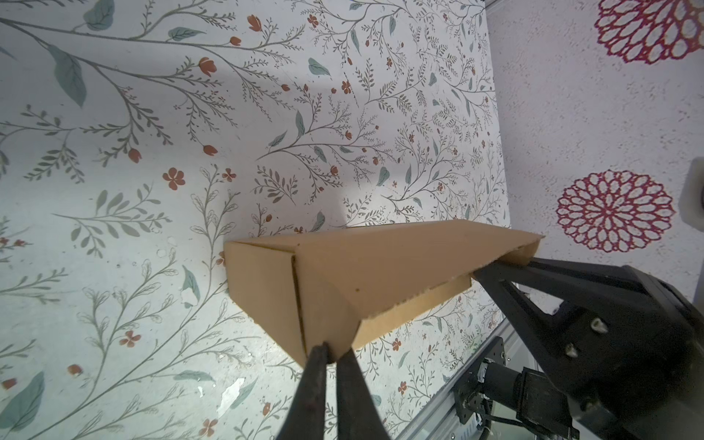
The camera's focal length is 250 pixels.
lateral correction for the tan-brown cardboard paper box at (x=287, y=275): left
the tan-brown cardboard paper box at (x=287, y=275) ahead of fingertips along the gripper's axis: 0.04 m
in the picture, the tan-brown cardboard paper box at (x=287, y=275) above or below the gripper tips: above
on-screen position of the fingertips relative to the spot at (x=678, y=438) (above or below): above
